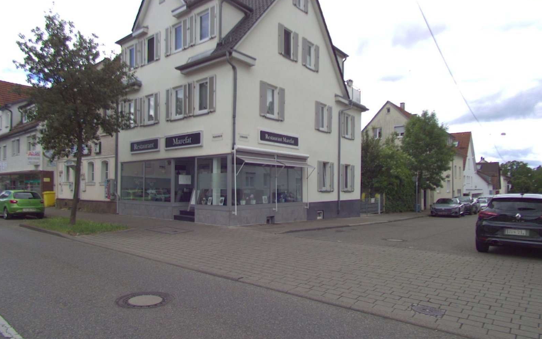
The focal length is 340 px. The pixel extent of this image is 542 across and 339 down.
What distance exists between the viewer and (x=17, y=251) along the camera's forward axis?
25.4 ft

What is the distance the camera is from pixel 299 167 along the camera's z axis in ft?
53.1

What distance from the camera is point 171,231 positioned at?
11368mm

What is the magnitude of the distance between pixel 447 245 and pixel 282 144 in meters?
7.49

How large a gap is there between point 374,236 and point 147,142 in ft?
35.1

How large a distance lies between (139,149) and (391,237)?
11.7 meters

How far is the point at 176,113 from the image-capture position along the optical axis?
14778 mm

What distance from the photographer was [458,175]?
46.0 m

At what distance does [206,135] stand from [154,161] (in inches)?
141

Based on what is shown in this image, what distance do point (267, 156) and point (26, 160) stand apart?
22.9 metres

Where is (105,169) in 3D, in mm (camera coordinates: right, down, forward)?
(-9301, -31, 18550)

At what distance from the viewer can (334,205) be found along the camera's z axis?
18.6m

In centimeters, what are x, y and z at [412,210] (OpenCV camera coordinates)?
(1198, 340, 2977)

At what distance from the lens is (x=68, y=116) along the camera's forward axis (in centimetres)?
1234

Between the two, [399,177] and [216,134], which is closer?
[216,134]

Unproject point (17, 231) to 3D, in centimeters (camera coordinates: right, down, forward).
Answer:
(-917, 216, 1171)

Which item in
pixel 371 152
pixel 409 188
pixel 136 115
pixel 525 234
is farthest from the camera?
pixel 409 188

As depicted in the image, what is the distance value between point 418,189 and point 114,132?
2584 centimetres

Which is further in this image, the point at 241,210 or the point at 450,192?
the point at 450,192

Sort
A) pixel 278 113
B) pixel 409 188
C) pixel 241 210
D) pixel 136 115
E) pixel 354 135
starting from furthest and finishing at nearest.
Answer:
pixel 409 188, pixel 354 135, pixel 136 115, pixel 278 113, pixel 241 210

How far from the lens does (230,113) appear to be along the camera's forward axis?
1250 centimetres

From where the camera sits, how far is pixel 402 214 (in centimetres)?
2612

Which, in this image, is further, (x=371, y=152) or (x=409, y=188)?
(x=409, y=188)
